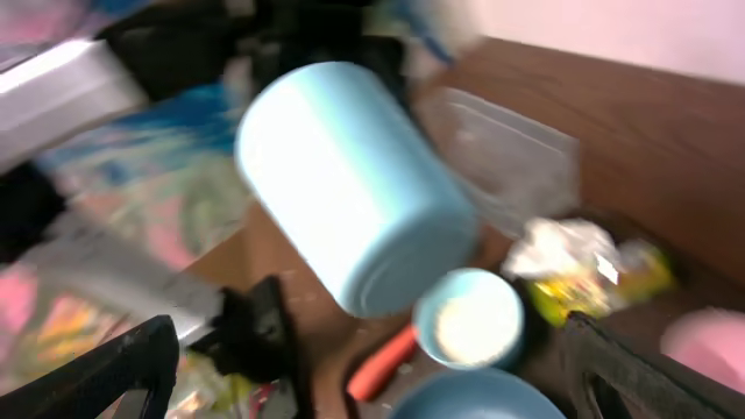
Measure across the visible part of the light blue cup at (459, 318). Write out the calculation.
Real size ≈ 12.7 cm
Opposite edges: (413, 318), (523, 318)
Size in the image = 523 - 413 = 110 px
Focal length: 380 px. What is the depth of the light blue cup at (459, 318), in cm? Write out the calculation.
Depth = focal length · real size / size in the image = 380 · 12.7 / 110 = 43.9 cm
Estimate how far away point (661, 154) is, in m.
0.493
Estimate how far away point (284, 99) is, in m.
0.143
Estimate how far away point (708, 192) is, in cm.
43.0
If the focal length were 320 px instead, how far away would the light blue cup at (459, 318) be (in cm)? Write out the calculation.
Depth = focal length · real size / size in the image = 320 · 12.7 / 110 = 36.9 cm
